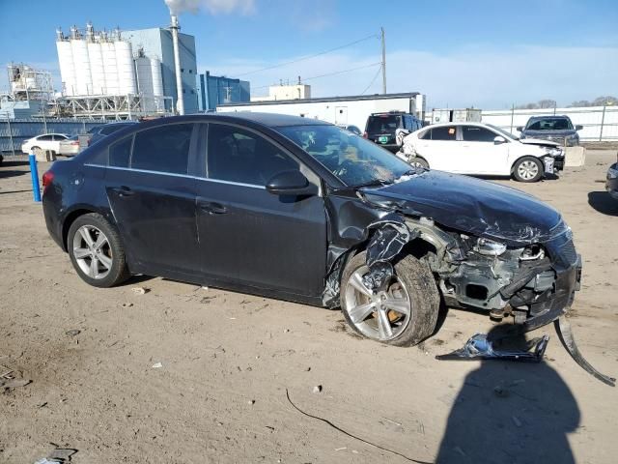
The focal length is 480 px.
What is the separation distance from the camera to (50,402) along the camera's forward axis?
121 inches

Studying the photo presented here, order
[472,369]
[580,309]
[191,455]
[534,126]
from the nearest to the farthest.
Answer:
[191,455] < [472,369] < [580,309] < [534,126]

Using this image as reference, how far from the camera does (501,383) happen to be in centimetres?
319

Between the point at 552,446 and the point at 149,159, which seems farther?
the point at 149,159

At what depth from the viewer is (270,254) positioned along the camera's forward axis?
13.0ft

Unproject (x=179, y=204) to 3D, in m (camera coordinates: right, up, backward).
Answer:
(-1.17, 0.25, -4.31)

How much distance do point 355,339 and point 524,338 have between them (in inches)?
52.5

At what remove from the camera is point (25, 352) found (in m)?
3.76

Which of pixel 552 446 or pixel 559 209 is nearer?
pixel 552 446

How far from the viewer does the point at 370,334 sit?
12.3 feet

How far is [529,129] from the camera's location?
17.8 m

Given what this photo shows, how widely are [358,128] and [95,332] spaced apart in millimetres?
26843

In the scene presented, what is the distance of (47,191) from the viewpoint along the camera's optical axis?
523 cm

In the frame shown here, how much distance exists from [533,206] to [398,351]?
162 cm

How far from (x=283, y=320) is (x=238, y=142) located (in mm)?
1621

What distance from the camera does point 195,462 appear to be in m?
2.50

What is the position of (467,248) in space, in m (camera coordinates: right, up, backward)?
(1.17, -0.12, -3.54)

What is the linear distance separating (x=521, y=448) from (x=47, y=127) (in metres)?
35.5

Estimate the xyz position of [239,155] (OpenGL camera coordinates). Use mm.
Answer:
(-606, 674, -4203)

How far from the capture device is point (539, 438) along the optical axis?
8.64ft

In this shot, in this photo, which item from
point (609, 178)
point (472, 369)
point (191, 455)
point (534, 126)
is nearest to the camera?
point (191, 455)

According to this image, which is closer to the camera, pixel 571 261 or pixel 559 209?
pixel 571 261

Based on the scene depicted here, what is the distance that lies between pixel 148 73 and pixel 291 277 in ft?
200
